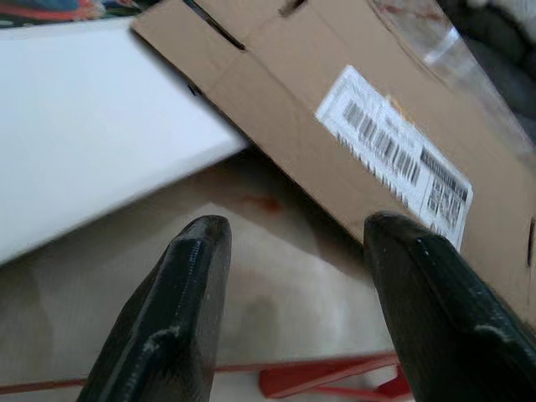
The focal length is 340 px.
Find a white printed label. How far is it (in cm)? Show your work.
Pixel: (391, 148)
Edge pixels: (332, 89), (465, 220)
Size in pixels = √((465 − 332)² + (220 − 89)²) = 187 px
Actual size ≈ 10.1 cm
Distance from the camera = focal length × actual size / size in pixels = 340 × 10.1 / 187 = 18.4 cm
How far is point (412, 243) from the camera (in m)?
0.072
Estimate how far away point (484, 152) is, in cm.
22.2
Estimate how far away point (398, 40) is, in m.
0.218
